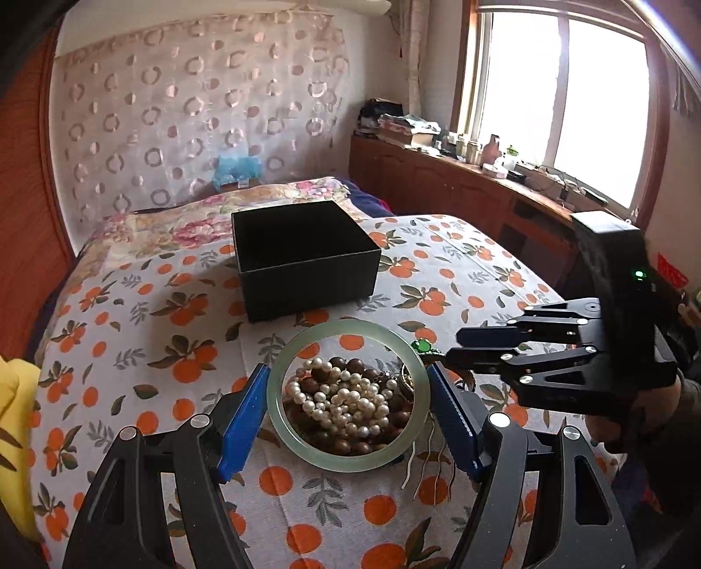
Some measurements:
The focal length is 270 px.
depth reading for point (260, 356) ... 21.1 centimeters
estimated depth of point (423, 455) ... 15.9 centimeters
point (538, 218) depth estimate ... 106.5 centimeters
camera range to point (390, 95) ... 185.6 centimeters
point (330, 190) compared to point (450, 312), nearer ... point (450, 312)
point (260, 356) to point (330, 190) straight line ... 133.4 centimeters
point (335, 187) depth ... 140.1 centimeters
